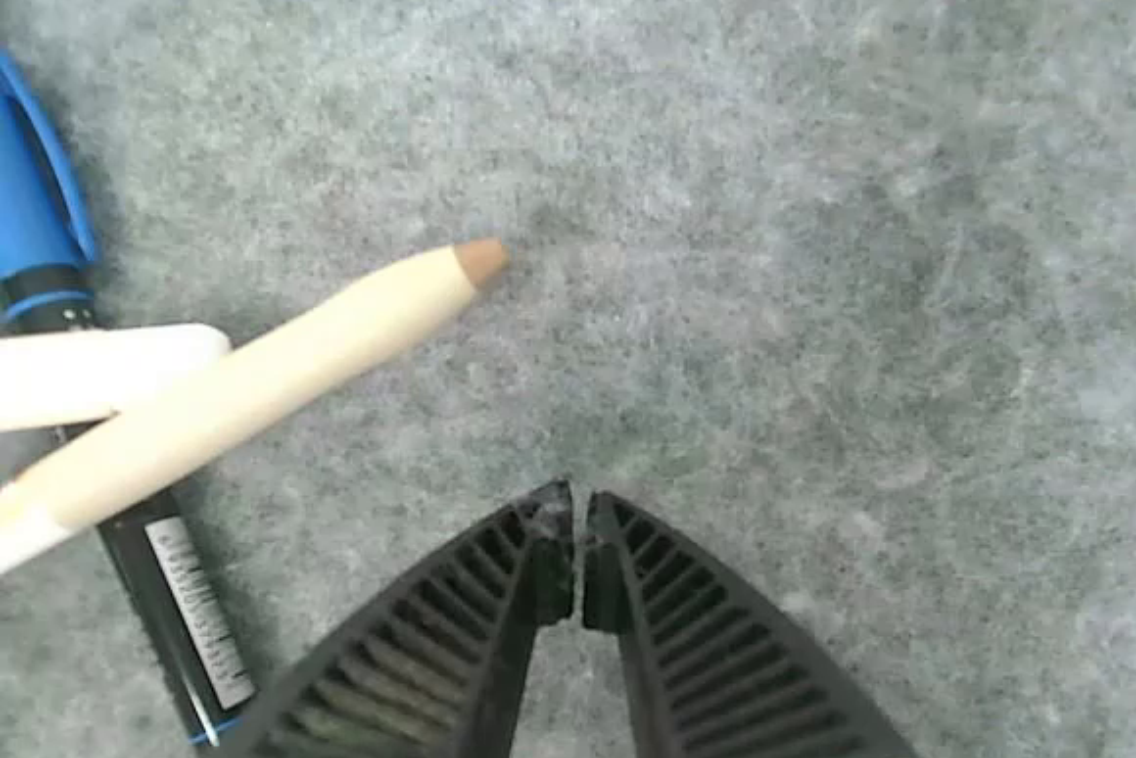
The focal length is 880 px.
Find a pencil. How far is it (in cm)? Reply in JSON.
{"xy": [237, 392], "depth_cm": 11.5}
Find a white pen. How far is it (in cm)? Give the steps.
Position in the image: (98, 377)
Endpoints: (110, 331), (117, 413)
Span in pixels = √((117 - 110)² + (413 - 331)²) = 82 px
Actual span ≈ 1.2 cm
Depth = focal length × actual span / span in pixels = 880 × 1.2 / 82 = 12.9 cm
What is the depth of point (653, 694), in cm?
9.1
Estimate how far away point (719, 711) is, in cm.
8.9
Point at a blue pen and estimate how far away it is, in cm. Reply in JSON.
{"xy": [40, 194], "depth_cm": 12.9}
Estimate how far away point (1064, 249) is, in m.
0.142
